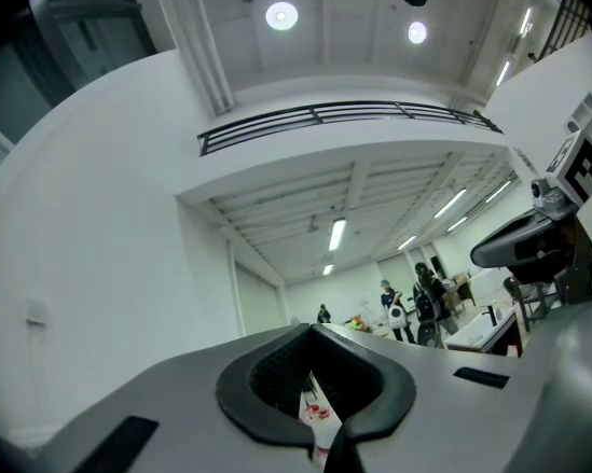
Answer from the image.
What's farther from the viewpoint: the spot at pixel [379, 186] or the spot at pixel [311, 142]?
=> The spot at pixel [379, 186]
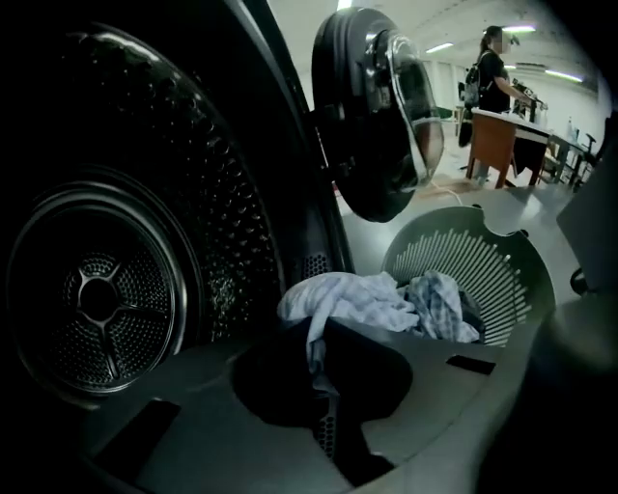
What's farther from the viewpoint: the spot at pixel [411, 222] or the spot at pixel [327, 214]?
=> The spot at pixel [411, 222]
